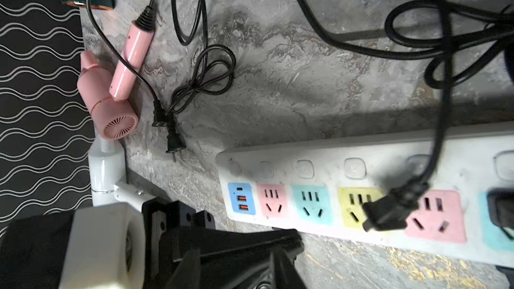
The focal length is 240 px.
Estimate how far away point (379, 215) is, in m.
0.172
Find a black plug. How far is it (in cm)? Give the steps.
Position in the image: (388, 211)
Edge pixels: (362, 227), (420, 197)
Apparent size = √((420 − 362)² + (227 − 197)²) = 65 px
Physical size ≈ 4.6 cm
Depth = focal length × physical size ÷ apparent size = 240 × 4.6 ÷ 65 = 17.0 cm
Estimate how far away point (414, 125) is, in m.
0.184
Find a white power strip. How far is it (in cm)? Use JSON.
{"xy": [303, 186], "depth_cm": 22.0}
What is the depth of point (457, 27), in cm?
16.0
